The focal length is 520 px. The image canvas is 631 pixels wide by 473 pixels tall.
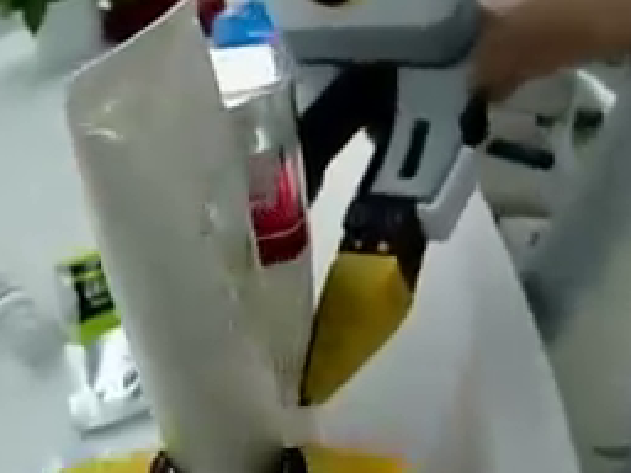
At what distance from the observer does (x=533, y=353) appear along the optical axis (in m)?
0.253

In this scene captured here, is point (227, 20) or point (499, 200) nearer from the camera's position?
point (227, 20)

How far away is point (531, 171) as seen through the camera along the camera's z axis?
112.2 centimetres

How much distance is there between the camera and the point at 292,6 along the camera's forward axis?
0.184m

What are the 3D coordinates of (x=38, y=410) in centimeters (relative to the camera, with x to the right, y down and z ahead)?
(-13.7, 9.1, 22.8)

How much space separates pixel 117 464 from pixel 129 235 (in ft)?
0.166

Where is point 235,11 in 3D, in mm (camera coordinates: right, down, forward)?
(-116, -358, 770)

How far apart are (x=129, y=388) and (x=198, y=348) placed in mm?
175

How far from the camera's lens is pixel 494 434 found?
0.216m

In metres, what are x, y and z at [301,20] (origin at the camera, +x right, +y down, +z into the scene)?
(-0.003, -0.082, 0.189)

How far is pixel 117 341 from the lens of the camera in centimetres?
26.5

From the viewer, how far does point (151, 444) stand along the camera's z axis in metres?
0.216

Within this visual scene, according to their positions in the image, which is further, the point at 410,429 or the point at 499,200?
the point at 499,200

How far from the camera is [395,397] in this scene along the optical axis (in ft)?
0.780

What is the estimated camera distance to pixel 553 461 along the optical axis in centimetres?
20.0

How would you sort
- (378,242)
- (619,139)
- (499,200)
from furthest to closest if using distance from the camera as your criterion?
(499,200) → (619,139) → (378,242)

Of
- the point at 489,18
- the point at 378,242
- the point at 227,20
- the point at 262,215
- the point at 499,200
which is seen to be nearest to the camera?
the point at 262,215

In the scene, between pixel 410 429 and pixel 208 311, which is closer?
pixel 208 311

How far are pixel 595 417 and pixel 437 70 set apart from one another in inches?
6.95

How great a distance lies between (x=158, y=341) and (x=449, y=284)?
0.794 ft

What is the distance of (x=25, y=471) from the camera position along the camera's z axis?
0.197 m

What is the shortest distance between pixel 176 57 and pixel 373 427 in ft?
0.629

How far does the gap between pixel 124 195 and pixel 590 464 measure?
9.35 inches
